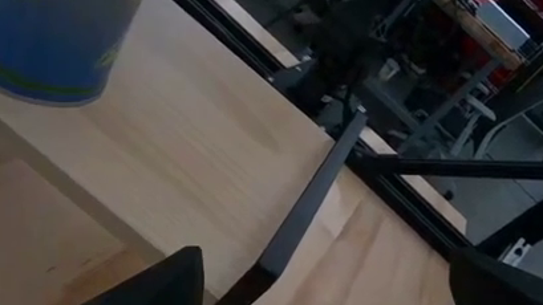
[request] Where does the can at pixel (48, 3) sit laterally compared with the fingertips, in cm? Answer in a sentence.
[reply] The lateral move that lines the hand up with the can at pixel (48, 3) is 10.4 cm left.
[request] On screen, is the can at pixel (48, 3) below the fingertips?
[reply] No.
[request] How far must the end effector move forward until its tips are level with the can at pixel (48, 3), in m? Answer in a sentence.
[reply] Along the gripper's pointing direction, the can at pixel (48, 3) lies ahead of the fingertips by 0.079 m.
